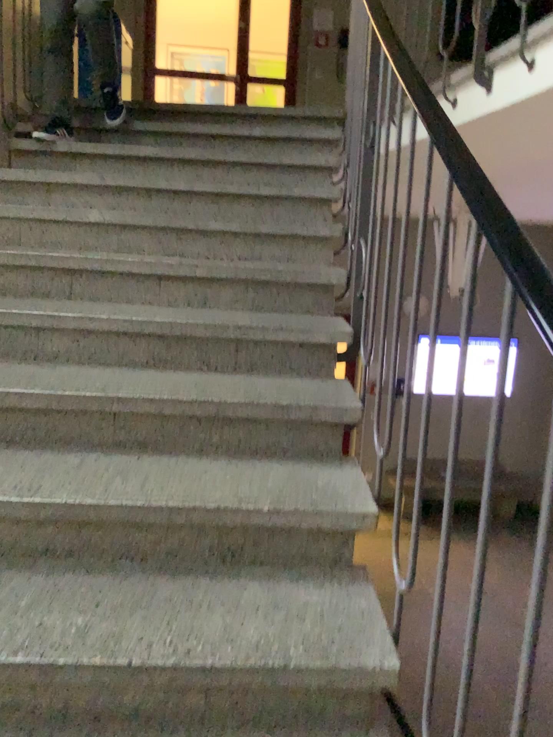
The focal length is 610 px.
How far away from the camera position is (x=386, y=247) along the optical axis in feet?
4.93

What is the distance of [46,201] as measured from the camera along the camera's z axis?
261 cm

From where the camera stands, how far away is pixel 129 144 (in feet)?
9.94

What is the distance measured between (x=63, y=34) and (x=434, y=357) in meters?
2.71

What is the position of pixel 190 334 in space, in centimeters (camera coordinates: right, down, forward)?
(-26, -8, 185)

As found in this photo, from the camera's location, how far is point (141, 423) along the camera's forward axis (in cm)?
163

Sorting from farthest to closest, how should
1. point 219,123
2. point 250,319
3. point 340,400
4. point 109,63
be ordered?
point 219,123 → point 109,63 → point 250,319 → point 340,400

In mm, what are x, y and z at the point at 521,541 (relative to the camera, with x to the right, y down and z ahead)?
(293, 215, 728)

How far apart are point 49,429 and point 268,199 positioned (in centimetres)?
150

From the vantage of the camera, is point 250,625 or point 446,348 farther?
point 250,625

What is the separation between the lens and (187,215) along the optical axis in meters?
2.53

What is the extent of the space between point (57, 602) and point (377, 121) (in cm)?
137

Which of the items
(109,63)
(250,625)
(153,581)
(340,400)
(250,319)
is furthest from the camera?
(109,63)

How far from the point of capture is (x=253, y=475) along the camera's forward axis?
151 cm

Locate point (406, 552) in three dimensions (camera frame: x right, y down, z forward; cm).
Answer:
(24, 36, 114)

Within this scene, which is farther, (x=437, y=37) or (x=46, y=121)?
(x=46, y=121)

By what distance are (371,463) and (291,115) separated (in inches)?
96.4

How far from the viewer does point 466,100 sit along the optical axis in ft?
8.22

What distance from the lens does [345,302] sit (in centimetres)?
188

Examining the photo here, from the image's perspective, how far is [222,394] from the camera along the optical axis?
5.67 feet

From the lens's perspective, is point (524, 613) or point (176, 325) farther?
point (176, 325)

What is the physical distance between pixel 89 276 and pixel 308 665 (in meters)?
1.59

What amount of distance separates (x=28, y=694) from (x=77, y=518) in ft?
1.21
